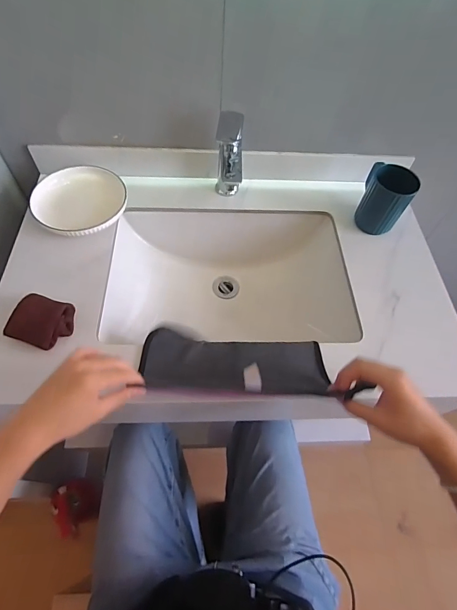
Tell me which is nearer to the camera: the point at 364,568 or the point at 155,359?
the point at 155,359

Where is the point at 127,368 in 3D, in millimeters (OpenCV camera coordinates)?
(-128, 80, 422)

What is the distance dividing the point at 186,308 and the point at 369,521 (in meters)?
1.114

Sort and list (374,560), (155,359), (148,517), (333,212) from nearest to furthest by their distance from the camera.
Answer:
(155,359) → (148,517) → (333,212) → (374,560)

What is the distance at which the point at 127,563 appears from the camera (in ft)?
1.880

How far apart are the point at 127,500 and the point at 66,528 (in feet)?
1.027

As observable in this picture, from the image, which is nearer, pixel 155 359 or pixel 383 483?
pixel 155 359

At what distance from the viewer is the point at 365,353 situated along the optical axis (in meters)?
0.552

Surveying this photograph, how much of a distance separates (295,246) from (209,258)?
199 millimetres

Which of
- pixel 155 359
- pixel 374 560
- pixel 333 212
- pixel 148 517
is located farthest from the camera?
pixel 374 560

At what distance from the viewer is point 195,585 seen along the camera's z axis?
520mm

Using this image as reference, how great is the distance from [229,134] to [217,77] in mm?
88

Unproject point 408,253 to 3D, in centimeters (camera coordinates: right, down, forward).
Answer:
(35.6, -10.1, 66.1)

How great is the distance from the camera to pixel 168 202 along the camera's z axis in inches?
27.85

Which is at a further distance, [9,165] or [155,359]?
[9,165]

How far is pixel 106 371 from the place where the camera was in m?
0.403

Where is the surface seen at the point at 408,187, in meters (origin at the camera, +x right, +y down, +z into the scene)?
(0.324, -0.212, 0.601)

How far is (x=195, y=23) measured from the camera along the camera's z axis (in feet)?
1.643

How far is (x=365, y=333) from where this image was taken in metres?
0.571

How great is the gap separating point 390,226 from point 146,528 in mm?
740

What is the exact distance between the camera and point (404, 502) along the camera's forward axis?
1156 mm

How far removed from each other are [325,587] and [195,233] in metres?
0.702

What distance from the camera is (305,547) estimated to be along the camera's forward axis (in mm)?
590
